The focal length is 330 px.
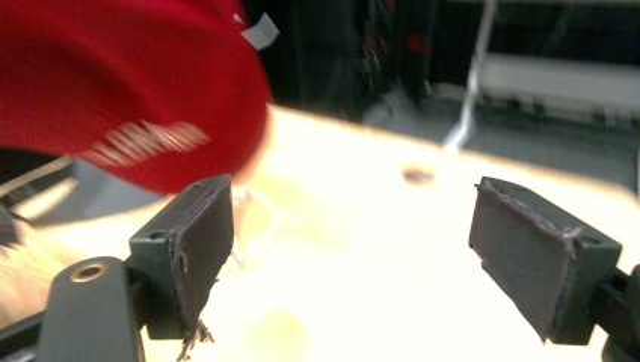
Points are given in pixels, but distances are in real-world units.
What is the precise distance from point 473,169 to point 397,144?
0.124 metres

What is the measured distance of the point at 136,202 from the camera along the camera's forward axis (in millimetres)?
450

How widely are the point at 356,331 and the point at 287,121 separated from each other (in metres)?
0.435

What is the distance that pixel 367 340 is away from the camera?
286 mm

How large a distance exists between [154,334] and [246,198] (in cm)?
38.8

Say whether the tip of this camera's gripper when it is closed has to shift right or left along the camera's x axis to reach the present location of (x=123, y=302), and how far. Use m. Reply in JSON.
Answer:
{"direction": "left", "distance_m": 0.041}

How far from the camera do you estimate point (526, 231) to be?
74 millimetres

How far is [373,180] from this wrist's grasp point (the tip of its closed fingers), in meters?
0.363

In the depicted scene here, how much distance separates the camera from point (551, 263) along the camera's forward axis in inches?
2.65

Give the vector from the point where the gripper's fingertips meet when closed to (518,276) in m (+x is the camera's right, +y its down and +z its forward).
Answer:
(0.039, 0.017, -0.034)

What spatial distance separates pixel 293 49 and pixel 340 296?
1455 mm

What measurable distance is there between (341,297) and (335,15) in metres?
1.494

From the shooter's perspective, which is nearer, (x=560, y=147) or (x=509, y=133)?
(x=560, y=147)

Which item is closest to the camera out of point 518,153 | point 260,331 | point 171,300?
point 171,300

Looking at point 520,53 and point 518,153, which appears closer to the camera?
point 518,153

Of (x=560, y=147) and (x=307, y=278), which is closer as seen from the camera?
(x=307, y=278)

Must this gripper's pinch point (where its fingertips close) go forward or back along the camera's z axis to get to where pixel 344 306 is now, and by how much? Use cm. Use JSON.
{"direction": "forward", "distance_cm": 20.0}

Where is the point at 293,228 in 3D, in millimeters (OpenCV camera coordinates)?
(-31, 59, 402)

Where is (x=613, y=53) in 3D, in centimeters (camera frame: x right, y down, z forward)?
(138.2, -59.7, 153.2)

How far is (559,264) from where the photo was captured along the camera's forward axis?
0.065 meters

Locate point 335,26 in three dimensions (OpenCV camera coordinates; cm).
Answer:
(7.9, -73.3, 155.4)

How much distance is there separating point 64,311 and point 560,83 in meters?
1.772

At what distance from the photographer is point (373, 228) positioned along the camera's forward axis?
39.3cm

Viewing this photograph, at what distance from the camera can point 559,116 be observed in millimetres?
1769

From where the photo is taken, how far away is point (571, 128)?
5.578 feet

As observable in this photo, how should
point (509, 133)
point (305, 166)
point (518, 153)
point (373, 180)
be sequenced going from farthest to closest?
point (509, 133), point (518, 153), point (305, 166), point (373, 180)

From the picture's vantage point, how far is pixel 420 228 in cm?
38.8
